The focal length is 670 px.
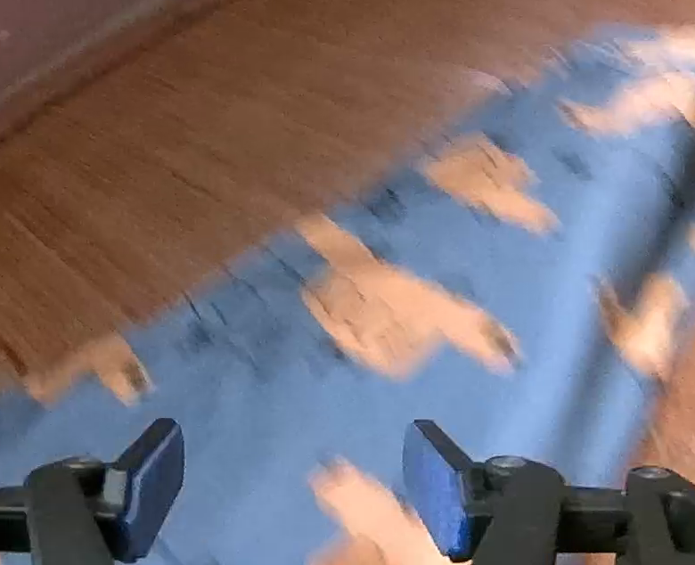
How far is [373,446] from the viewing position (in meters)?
0.216

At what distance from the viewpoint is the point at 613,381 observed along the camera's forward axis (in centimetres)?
22.0

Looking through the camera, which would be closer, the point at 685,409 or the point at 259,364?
the point at 685,409

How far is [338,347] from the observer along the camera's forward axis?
0.818 feet

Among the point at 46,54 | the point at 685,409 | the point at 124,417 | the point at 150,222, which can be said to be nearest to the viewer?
the point at 685,409

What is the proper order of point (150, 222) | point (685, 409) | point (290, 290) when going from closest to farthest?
1. point (685, 409)
2. point (290, 290)
3. point (150, 222)

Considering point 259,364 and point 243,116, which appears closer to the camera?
point 259,364

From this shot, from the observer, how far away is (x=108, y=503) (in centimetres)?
8.9

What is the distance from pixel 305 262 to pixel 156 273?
0.072m

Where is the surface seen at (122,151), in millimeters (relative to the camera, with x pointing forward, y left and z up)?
(381, 139, 81)

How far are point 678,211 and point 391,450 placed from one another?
173 millimetres

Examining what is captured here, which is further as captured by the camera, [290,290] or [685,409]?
[290,290]

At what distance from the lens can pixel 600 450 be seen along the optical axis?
0.664 ft

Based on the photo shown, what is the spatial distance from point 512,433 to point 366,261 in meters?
0.103

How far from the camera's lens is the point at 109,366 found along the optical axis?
0.847 ft

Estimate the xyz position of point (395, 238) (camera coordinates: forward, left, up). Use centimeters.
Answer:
(28.7, -2.1, 1.9)

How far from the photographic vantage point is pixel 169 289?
28.8 cm

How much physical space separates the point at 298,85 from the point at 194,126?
2.80 inches

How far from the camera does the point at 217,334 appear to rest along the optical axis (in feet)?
0.862

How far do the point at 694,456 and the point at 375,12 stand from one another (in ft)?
1.275

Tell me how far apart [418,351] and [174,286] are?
0.385 feet

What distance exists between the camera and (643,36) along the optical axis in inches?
14.73

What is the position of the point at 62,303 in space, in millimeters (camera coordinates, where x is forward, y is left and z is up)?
(293, 137, -11)
